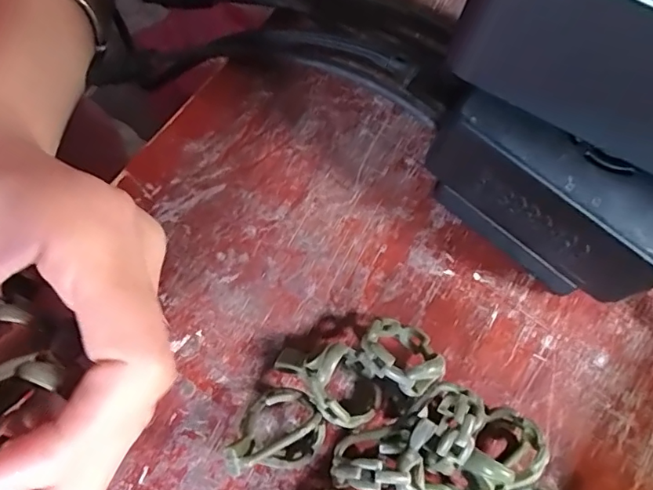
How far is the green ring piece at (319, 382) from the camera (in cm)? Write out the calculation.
Endpoints: (285, 349), (362, 425)
Real span ≈ 3.5 cm
Apparent span = √((362 - 285)² + (425 - 349)²) = 108 px
Focal length ≈ 510 px
Distance = focal length × real span / apparent span = 510 × 3.5 / 108 = 16.5 cm
